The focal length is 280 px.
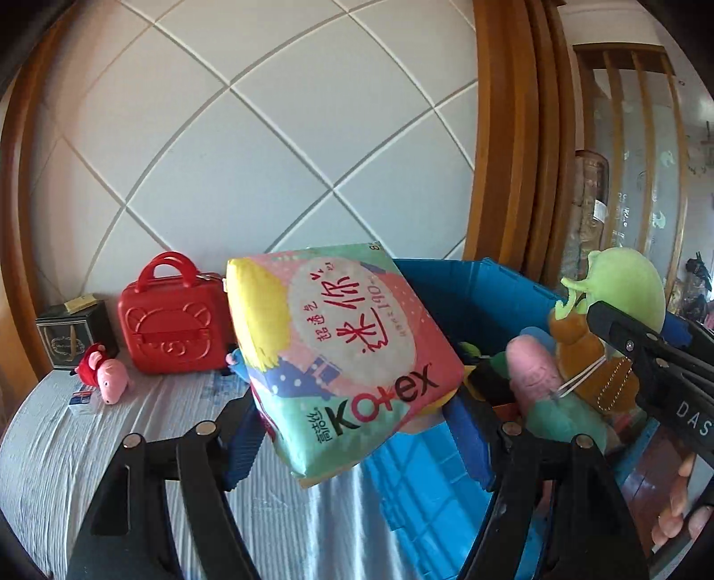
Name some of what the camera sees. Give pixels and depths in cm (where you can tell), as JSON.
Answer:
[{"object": "blue crate", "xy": [468, 290], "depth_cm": 67.2}, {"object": "dark box", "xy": [74, 335]}, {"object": "grey bed sheet", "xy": [89, 446]}, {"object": "red toy suitcase", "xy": [174, 326], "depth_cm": 52.7}, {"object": "colourful Kotex pack", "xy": [344, 353]}, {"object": "pink pig plush", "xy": [107, 370]}]

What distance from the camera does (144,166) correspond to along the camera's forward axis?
0.50 m

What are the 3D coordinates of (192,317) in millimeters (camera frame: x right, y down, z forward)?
(-366, 36, 538)

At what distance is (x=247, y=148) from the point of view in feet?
1.90

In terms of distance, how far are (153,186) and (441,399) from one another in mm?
788

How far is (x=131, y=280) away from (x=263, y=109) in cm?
60.0

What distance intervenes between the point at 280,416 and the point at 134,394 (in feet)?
2.27

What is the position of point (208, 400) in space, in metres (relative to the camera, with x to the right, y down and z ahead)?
(-0.335, 0.226, 0.532)

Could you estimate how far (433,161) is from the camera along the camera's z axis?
2.422 feet

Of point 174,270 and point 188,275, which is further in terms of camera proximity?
point 174,270

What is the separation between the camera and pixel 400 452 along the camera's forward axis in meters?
0.23

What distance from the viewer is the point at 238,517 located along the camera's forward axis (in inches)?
11.90

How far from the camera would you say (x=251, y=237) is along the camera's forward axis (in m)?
0.68

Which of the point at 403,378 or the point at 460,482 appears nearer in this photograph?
the point at 403,378

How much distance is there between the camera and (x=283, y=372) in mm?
83

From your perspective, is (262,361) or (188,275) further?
(188,275)

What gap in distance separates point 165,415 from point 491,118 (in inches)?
45.63

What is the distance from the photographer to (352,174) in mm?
691
